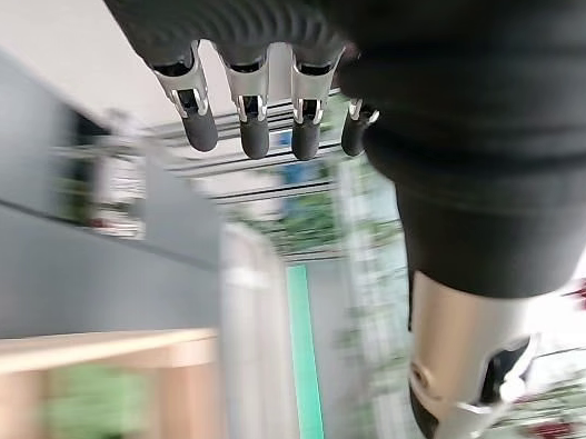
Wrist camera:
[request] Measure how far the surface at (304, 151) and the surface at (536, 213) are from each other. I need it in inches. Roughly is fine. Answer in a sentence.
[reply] The actual distance between the surface at (304, 151) and the surface at (536, 213) is close to 6 inches.
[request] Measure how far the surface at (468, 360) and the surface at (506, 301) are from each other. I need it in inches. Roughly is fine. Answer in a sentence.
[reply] The actual distance between the surface at (468, 360) and the surface at (506, 301) is close to 1 inch.
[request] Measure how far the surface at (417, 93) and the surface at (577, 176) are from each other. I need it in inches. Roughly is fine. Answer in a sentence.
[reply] The actual distance between the surface at (417, 93) and the surface at (577, 176) is close to 1 inch.
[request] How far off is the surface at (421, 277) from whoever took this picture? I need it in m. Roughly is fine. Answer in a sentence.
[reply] The surface at (421, 277) appears at a camera distance of 0.08 metres.
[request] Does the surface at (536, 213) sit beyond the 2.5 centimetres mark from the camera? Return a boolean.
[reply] True
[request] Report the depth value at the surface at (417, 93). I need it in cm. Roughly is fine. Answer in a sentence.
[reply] The camera is separated from the surface at (417, 93) by 6 centimetres.
